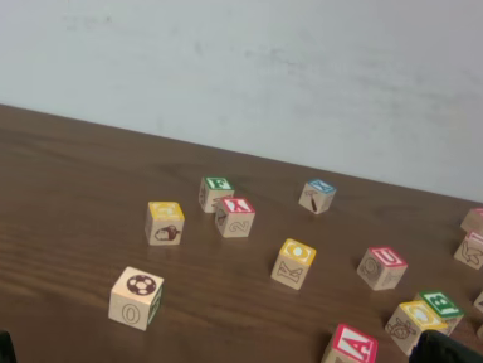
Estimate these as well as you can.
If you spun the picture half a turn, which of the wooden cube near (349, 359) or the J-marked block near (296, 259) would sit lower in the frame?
the J-marked block

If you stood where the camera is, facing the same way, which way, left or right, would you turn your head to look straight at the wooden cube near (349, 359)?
right

